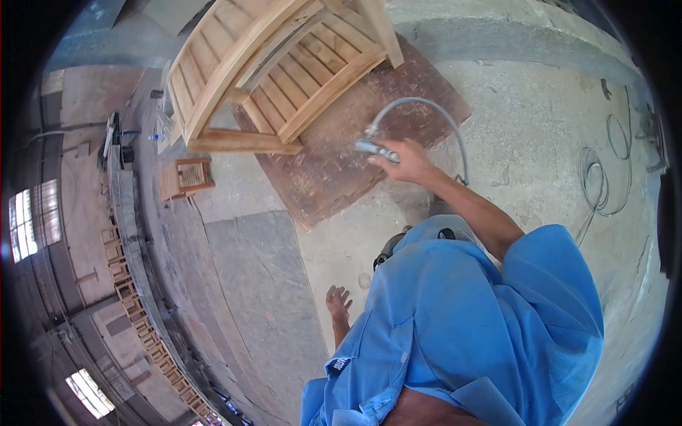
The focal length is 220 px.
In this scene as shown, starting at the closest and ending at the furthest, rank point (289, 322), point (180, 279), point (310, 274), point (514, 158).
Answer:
point (514, 158) → point (310, 274) → point (289, 322) → point (180, 279)

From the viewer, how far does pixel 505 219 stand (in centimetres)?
29.9

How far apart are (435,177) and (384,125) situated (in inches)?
12.86

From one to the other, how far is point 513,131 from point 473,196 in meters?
1.056

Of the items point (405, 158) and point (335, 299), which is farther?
point (335, 299)

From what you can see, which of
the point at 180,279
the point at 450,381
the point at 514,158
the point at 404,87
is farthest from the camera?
the point at 180,279

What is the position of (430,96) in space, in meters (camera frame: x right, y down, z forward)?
(0.267, -0.376, 0.532)

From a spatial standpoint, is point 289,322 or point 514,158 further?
point 289,322

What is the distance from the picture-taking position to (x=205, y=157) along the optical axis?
5.799ft

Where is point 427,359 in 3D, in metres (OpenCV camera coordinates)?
(0.082, 0.129, 0.166)

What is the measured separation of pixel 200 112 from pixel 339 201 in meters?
0.516

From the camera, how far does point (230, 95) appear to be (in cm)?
59.5

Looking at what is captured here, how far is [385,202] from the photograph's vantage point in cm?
131.1

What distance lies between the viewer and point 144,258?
2740 millimetres

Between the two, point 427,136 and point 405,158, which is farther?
point 427,136

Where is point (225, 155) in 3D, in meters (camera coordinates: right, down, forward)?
(-1.056, -0.615, 1.729)

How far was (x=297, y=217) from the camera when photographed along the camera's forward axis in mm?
808

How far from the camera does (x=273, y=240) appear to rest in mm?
1707

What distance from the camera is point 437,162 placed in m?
1.135

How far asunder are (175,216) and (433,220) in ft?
10.330

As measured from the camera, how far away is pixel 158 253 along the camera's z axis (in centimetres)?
295.2

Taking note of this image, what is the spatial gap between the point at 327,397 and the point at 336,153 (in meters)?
0.661

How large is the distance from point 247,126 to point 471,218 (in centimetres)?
88.5
